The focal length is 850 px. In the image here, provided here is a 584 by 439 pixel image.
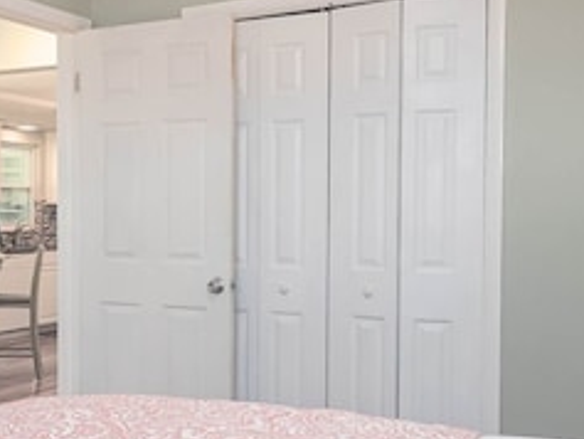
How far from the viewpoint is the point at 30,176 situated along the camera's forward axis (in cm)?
945

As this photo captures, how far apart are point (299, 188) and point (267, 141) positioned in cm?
26

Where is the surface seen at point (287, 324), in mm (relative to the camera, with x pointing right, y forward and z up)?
(-33, 3745, -458)

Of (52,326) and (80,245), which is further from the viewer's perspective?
(52,326)

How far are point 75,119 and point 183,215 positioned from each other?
29.0 inches

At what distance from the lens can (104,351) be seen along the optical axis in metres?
3.86

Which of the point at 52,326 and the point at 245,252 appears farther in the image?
the point at 52,326

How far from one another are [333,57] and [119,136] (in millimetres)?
1026

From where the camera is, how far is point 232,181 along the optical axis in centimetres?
369

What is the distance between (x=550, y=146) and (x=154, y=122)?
1634mm

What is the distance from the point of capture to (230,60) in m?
3.66

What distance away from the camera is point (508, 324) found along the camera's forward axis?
336 centimetres

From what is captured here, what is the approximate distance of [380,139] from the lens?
3.58 meters

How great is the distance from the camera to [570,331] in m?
3.29

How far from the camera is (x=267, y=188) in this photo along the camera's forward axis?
12.4ft

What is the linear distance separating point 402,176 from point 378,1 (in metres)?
0.74

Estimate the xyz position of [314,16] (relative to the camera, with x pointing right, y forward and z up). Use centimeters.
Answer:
(8, 369, 88)

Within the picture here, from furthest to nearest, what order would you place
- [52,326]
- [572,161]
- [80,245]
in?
[52,326] → [80,245] → [572,161]

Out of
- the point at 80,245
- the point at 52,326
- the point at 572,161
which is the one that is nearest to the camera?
the point at 572,161

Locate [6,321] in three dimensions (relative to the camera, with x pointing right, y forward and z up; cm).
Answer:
(-261, 744, -94)

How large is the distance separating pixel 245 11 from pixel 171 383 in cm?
169

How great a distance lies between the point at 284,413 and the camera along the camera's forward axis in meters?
2.02

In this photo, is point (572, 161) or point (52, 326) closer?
point (572, 161)
